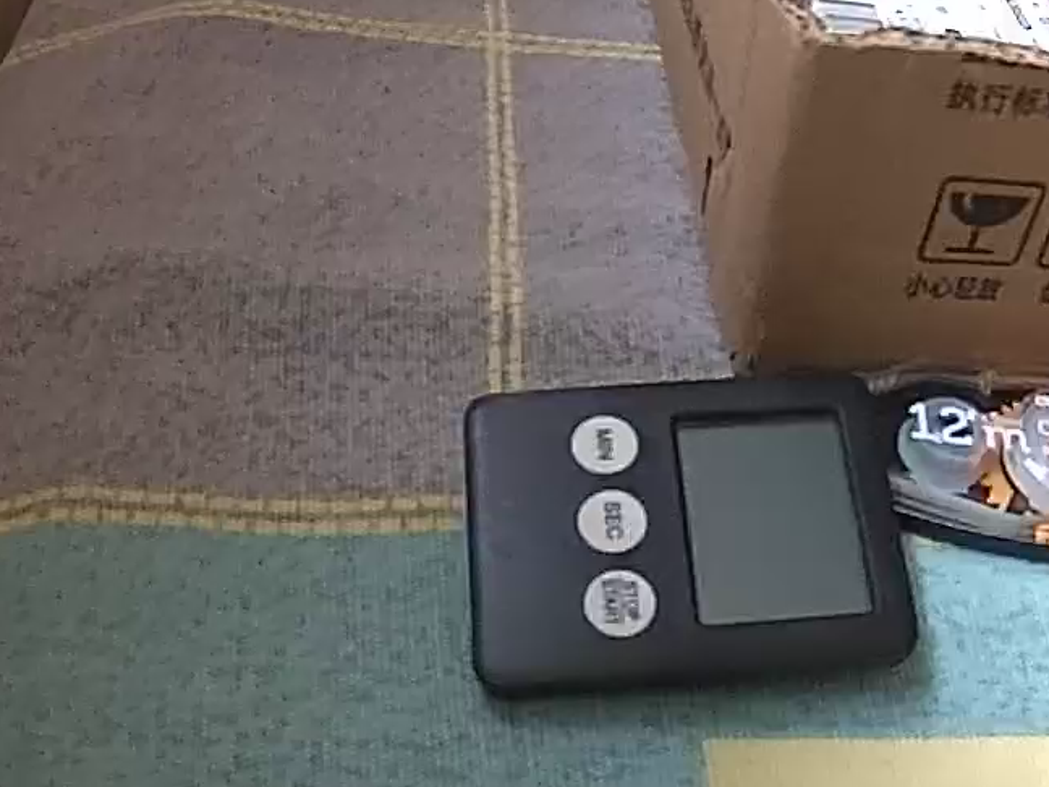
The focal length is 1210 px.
What's the 3D distance the black square timer at (649, 533) to the cardboard box at (900, 196)?
Answer: 0.070 m
Does the black square timer at (649, 533) measure less than 0.2 m from side to side? (Y/N)
Answer: Y
